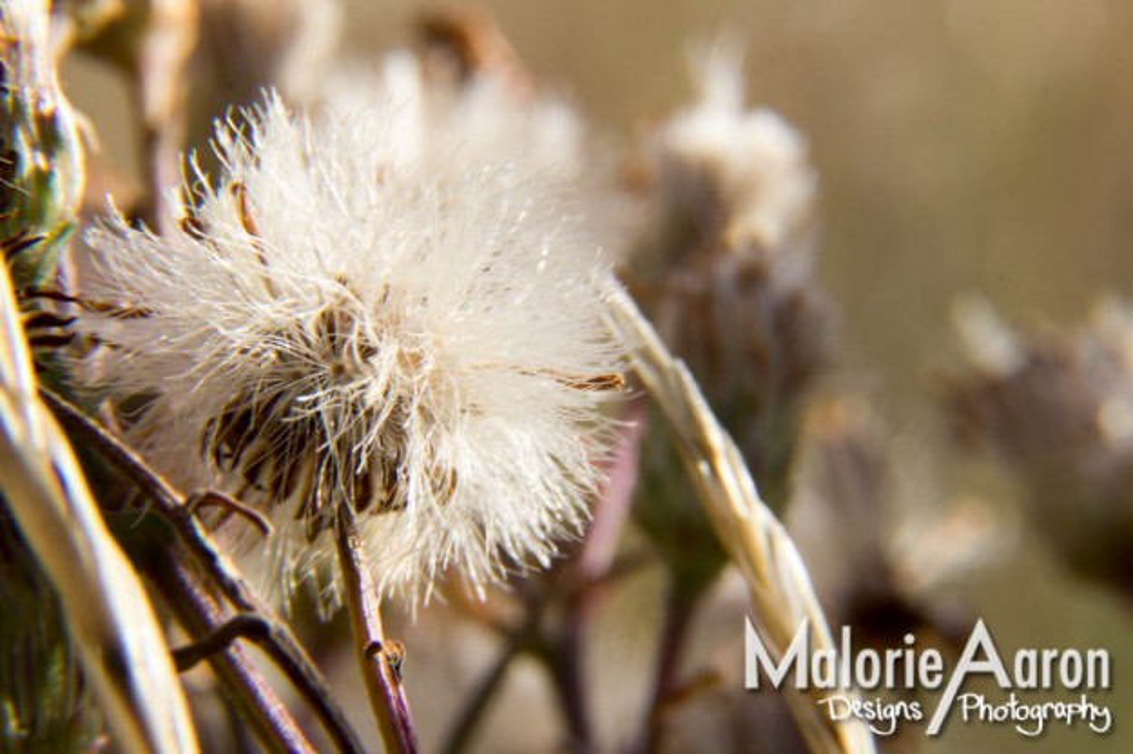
- the out-of-focus plant @ x=726, y=312 grasp width: 0.011 m
- the dandelion seed puff @ x=365, y=352 grasp width: 0.023 m
- real distance the out-of-focus plant @ x=726, y=312 to the dandelion seed puff @ x=365, y=352: 0.036 m
